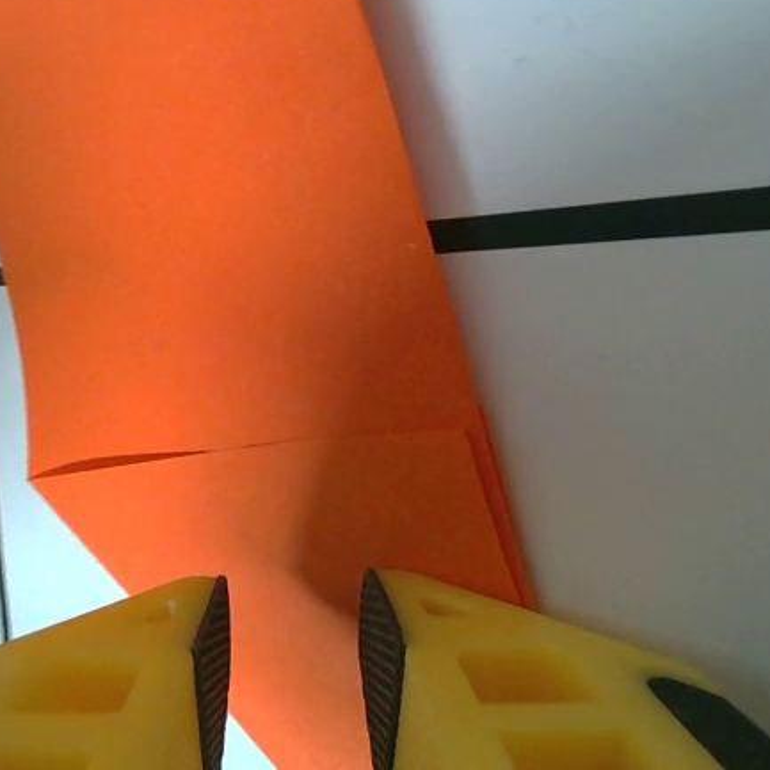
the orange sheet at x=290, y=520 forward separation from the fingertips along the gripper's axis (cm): 1
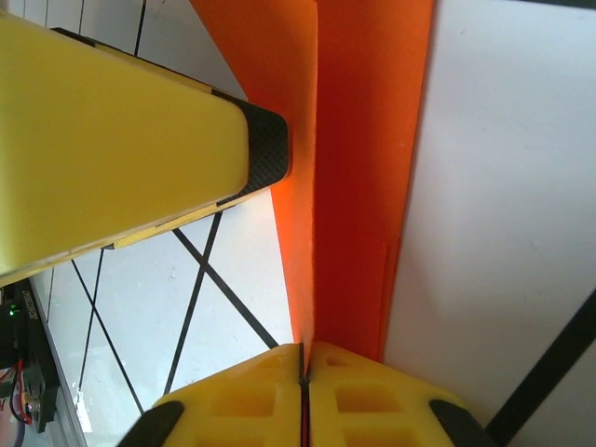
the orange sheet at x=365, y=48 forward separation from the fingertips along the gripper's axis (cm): 2
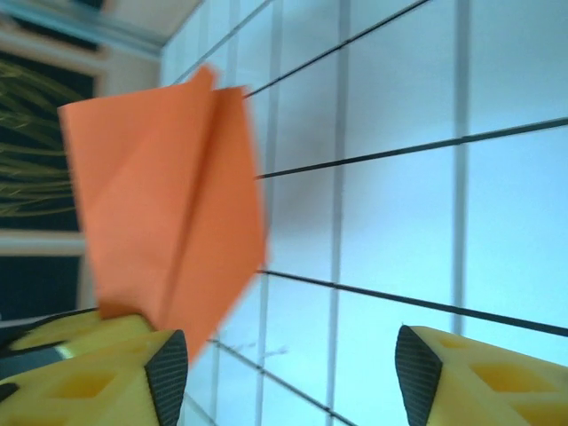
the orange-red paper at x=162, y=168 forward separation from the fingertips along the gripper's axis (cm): 10
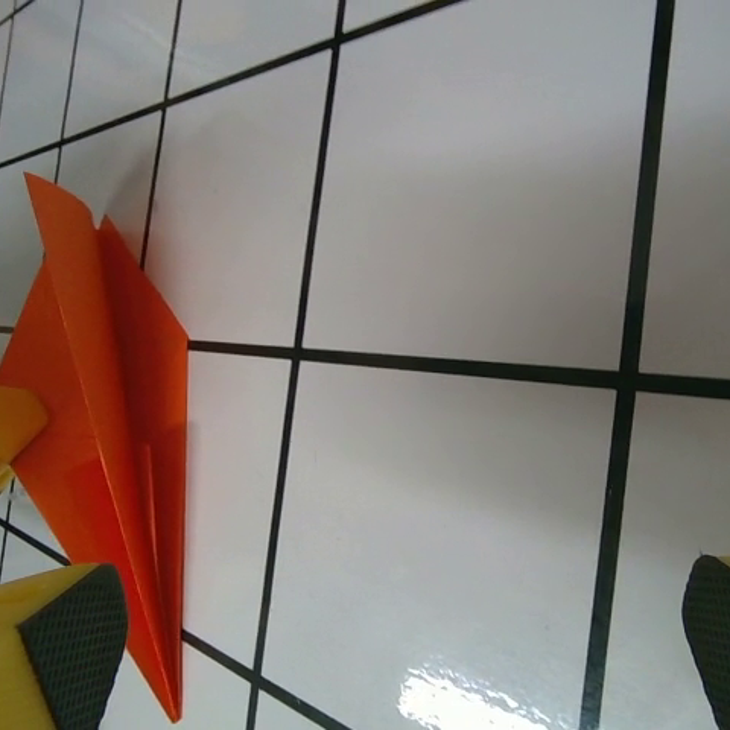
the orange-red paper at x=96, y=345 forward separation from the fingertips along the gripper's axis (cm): 14
